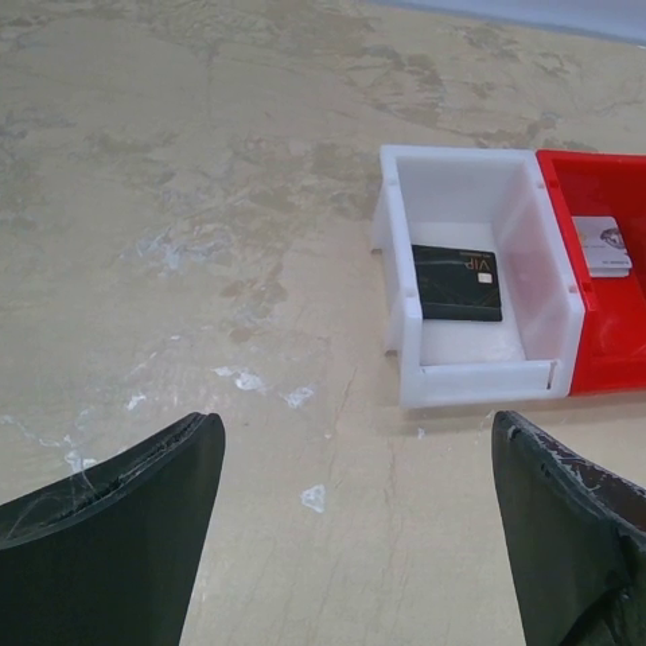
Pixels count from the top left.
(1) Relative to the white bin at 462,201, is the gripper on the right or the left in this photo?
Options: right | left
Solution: left
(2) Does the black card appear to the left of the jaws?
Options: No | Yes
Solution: No
